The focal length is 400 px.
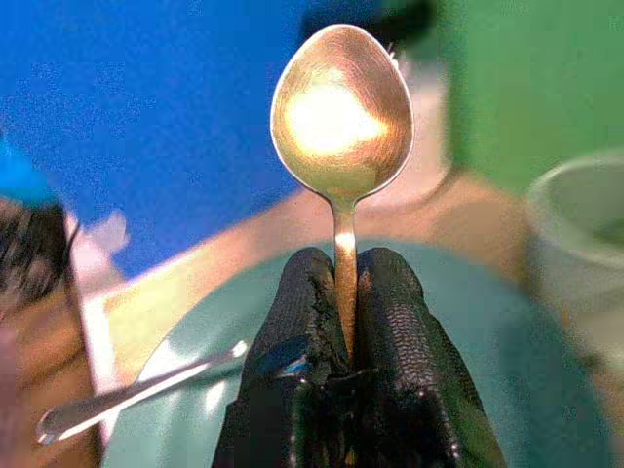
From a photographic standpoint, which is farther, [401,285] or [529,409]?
[529,409]

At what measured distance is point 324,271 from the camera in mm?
89

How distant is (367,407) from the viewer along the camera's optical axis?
0.065 metres

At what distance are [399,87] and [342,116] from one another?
20 millimetres

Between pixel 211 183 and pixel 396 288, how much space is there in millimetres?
290

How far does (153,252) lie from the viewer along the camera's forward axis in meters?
0.350

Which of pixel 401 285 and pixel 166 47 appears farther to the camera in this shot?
pixel 166 47

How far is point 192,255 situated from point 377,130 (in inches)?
11.02

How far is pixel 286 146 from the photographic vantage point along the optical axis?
126 millimetres

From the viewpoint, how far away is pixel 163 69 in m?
0.286

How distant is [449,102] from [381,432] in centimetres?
29.1

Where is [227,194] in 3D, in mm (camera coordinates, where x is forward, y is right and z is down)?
(356, -77, -32)

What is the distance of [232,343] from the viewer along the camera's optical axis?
0.246 m

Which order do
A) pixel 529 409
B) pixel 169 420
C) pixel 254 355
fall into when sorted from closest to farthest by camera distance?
pixel 254 355 < pixel 529 409 < pixel 169 420

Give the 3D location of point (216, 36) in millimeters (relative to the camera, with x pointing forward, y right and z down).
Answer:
(291, -71, -144)

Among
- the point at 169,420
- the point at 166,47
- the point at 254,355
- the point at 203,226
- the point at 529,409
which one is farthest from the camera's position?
the point at 203,226

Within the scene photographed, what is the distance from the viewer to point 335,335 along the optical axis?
70mm

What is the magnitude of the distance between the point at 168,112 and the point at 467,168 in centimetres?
24.2

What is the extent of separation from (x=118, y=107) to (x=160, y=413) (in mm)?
210

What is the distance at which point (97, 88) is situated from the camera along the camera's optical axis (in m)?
0.273

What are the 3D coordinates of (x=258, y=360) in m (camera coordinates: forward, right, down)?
(0.065, -0.009, 0.022)

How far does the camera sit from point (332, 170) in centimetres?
12.4

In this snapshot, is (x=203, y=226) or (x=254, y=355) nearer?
(x=254, y=355)
